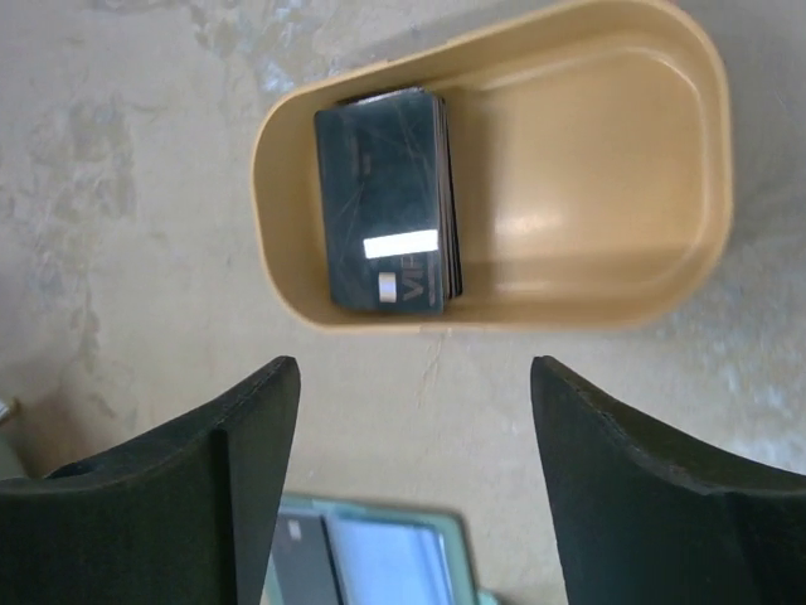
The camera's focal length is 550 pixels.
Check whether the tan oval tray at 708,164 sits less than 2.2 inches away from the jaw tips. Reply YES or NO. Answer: NO
